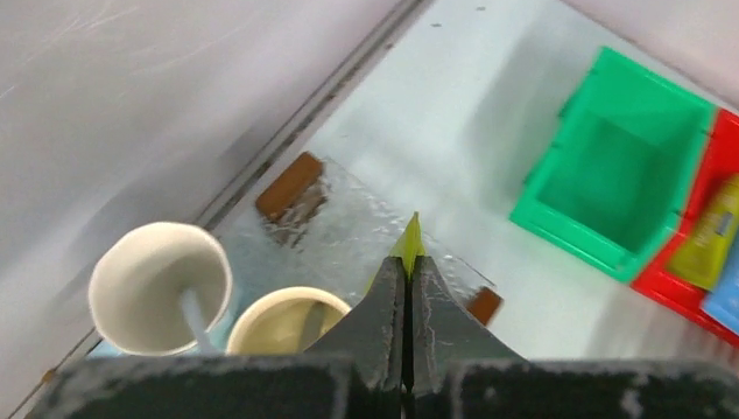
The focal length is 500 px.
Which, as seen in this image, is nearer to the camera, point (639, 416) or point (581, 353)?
point (639, 416)

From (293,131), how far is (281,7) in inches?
6.14

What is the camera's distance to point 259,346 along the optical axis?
351mm

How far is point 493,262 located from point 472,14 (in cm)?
28.6

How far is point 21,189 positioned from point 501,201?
36.7 centimetres

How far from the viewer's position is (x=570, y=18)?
56.1cm

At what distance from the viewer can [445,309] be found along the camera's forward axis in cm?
9.9

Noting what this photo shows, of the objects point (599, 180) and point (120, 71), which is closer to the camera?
point (120, 71)

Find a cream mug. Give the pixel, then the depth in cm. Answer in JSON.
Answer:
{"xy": [284, 322], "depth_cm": 35.1}

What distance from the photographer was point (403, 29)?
0.592 meters

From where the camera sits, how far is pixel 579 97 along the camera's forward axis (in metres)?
0.427

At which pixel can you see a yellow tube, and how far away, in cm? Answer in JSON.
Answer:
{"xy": [713, 232], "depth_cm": 42.7}

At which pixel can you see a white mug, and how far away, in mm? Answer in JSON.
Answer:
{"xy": [159, 287], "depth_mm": 383}

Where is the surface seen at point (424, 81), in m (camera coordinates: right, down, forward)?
(0.059, -0.133, 0.518)

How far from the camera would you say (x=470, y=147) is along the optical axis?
493mm

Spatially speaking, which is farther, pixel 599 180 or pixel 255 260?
pixel 599 180

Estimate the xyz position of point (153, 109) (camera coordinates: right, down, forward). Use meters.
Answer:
(-0.146, -0.069, 0.357)

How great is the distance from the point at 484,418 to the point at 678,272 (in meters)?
0.470

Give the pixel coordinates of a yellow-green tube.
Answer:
(410, 237)

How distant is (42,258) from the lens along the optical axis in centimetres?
35.7

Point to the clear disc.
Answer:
(356, 217)

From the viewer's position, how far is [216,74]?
39.2 centimetres
